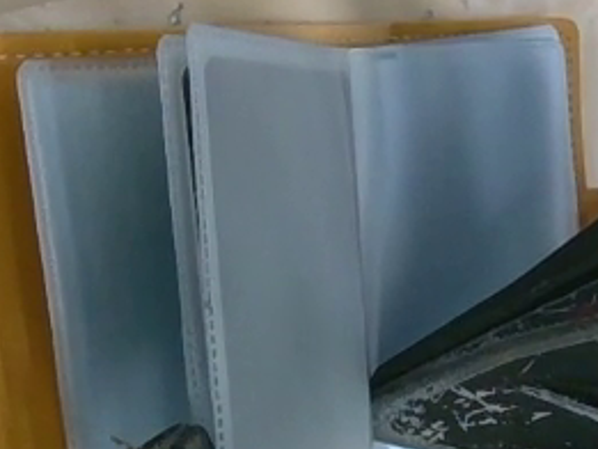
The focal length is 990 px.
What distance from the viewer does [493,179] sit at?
0.708ft

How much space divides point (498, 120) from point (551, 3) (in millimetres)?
45

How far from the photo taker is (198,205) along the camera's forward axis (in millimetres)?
144

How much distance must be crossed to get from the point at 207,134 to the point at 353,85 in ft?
0.18

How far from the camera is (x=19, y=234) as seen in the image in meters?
0.16

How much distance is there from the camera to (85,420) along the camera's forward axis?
153 millimetres

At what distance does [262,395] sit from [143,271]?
0.087ft

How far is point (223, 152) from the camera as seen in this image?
147mm

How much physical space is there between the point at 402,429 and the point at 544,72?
89 mm

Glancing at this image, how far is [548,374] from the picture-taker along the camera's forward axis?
0.17 meters

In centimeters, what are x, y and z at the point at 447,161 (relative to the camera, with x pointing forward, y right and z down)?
(20.8, 3.2, -1.3)

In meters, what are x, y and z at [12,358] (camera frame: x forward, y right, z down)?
(0.160, -0.044, 0.021)

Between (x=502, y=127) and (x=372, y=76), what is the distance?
0.04 m

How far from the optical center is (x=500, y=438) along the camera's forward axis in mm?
183

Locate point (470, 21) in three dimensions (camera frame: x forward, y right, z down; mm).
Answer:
(226, 39, -46)

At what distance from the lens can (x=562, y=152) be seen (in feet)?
0.75

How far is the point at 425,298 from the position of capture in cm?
20.5
